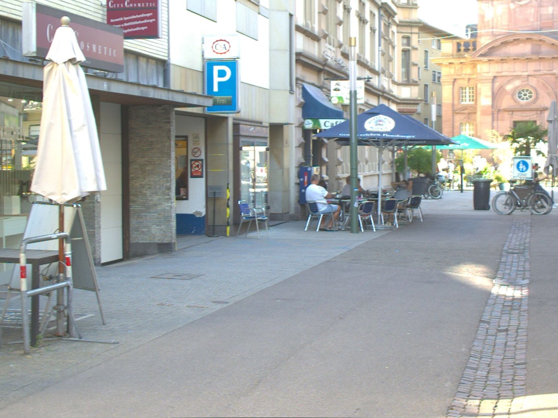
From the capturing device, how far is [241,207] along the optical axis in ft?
84.5

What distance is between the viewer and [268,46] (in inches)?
1115

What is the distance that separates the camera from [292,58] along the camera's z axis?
29.6 metres

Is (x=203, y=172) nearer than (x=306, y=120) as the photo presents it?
Yes

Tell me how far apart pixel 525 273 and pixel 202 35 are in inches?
313

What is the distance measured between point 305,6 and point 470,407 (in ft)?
83.8

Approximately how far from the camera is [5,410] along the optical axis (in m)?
7.57

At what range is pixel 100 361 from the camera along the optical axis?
9503 mm

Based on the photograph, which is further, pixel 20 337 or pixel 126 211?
pixel 126 211

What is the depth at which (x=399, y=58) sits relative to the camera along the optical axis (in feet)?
177

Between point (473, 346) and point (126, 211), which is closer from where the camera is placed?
point (473, 346)

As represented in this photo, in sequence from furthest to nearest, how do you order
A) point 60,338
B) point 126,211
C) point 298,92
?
point 298,92
point 126,211
point 60,338

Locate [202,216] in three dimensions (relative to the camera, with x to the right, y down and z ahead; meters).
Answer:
(-1.66, 0.17, 25.69)

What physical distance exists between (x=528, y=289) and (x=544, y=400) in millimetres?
8465

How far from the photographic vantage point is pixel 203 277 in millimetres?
16554

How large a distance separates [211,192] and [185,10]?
5.19 metres

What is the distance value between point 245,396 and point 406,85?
50.4 m

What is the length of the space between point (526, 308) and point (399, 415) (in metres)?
6.91

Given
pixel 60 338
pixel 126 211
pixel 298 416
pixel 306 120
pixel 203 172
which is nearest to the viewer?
pixel 298 416

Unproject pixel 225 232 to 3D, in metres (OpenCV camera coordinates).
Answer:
(-1.15, 0.50, 25.54)

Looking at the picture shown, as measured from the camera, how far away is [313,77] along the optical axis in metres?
33.2

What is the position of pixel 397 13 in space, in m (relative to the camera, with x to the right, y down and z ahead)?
(5.27, -8.64, 53.06)

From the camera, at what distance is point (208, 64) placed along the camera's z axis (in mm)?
23199
